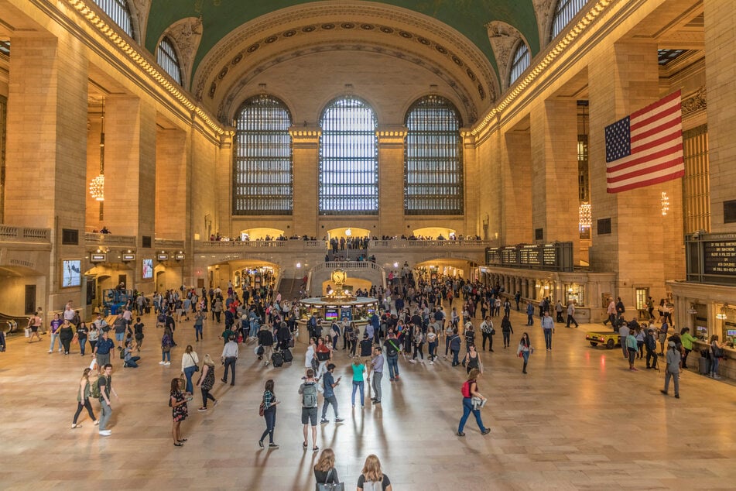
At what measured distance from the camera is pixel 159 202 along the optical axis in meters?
31.5

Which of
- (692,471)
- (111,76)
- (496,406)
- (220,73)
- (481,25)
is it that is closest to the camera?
(692,471)

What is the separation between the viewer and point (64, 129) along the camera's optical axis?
60.6ft

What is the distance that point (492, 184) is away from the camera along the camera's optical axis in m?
35.0

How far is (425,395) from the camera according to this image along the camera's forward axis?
927cm

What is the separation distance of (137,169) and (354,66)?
2233cm

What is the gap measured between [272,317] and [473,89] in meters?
30.1

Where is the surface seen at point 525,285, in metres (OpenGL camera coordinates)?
(8.22, -2.08, -23.83)

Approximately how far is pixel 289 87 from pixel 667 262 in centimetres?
3164

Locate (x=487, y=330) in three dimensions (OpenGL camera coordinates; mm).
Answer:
(3405, -2406, -12984)

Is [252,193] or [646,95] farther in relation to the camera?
[252,193]

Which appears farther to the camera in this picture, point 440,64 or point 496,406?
point 440,64

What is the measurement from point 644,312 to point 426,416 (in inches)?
548

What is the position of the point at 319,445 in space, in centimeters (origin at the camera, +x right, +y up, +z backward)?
(-73, -300, -686)

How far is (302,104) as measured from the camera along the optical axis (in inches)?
1594

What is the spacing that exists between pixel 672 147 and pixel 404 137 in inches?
1105

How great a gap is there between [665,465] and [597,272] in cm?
1428

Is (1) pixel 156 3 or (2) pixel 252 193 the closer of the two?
(1) pixel 156 3

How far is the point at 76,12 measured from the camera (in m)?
18.7

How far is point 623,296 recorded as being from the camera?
18.2 meters

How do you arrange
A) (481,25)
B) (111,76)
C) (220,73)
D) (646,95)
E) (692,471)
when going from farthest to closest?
(220,73), (481,25), (111,76), (646,95), (692,471)

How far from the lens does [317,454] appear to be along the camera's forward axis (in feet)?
21.7

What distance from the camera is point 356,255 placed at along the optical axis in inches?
1230
